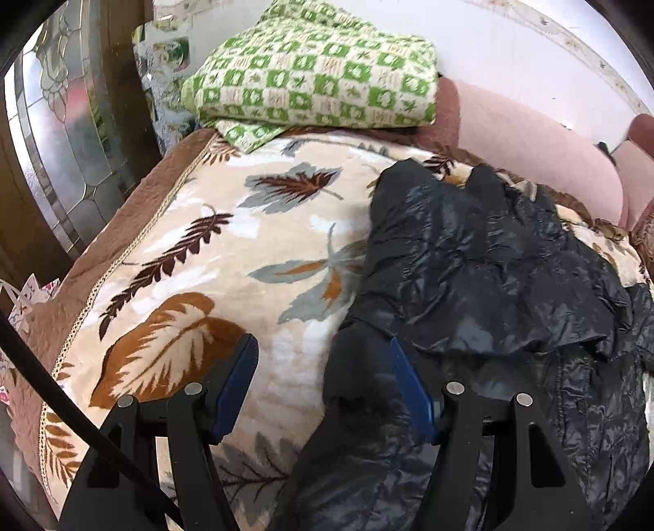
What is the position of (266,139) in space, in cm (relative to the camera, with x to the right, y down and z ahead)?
(-11.5, -26.1, 43.3)

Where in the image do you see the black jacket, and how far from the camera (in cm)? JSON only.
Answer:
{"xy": [490, 277], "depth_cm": 20.6}

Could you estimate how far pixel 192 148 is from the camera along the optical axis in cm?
42.5

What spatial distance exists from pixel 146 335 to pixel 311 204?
0.836 feet

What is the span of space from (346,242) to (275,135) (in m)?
0.315

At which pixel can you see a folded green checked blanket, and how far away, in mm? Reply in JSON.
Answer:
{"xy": [315, 74], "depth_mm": 326}

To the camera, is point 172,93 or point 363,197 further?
point 172,93

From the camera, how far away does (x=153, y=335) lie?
172 mm

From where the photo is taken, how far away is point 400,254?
19.3 centimetres

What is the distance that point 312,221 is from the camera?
0.307 m

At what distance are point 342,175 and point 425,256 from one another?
240 millimetres

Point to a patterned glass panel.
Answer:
(69, 134)

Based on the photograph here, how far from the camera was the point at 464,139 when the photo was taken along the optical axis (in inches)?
15.91

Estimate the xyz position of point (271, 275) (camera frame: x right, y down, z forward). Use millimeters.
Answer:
(-53, 2, 244)

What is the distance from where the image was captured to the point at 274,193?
0.346m

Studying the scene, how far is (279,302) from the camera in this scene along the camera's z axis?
8.69 inches

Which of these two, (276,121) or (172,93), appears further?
(172,93)

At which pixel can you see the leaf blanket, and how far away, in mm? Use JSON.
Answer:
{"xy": [196, 261], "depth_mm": 256}

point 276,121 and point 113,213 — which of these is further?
point 113,213

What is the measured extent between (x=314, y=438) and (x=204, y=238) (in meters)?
0.255

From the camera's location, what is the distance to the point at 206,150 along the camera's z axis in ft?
1.439
